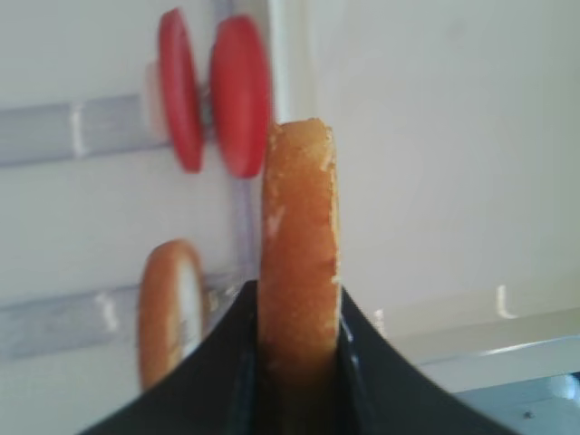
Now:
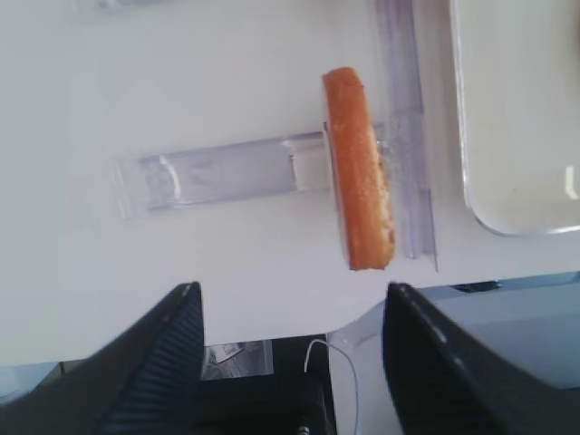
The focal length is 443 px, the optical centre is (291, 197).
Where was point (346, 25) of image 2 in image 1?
[197, 185]
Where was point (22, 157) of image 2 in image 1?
out of view
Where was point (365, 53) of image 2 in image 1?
[215, 209]
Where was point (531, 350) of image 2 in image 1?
out of view
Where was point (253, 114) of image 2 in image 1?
[112, 261]
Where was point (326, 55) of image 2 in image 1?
[180, 210]
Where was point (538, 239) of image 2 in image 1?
hidden
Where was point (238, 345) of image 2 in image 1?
out of view
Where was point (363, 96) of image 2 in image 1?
[172, 276]
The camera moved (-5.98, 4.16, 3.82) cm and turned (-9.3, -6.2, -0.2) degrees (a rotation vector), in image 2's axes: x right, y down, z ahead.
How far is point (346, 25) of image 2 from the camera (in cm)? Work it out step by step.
Match in image 1: (197, 185)
Lens distortion: small
Corrected for the turn = (197, 185) rotated by (9.3, 6.2, 0.2) degrees = (245, 113)
Disparity in x = 245 − 346 = -101 px
Pixels from centre = 245 − 291 = -46 px
Depth = (focal length × move right − pixels from centre × move ahead) / disparity = (443 × (-5.98) − (-46) × 3.82) / (-101) = (-2649.14 − (-175.72)) / (-101) = -2473.42 / (-101) = 24.5 cm
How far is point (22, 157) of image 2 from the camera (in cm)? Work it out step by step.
Match in image 1: out of view, so can't triangulate
Depth by eye ≈ 26.8 cm
